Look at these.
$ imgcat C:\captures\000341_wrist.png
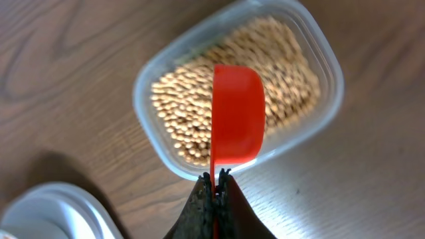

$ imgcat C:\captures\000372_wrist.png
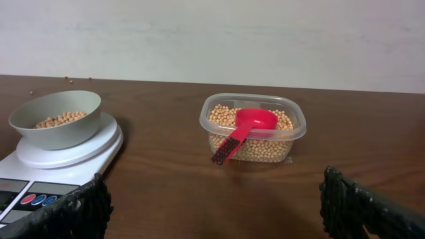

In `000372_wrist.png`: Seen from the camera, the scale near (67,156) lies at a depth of thirty centimetres.
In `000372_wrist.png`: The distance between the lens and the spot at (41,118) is thirty-five centimetres.
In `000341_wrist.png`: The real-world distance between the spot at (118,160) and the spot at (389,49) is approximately thirty-three centimetres.
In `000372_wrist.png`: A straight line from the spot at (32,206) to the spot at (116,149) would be twelve centimetres long.
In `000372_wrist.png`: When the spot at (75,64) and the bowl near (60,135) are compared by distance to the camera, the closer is the bowl near (60,135).
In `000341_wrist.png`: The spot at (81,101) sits twenty-eight centimetres from the camera.
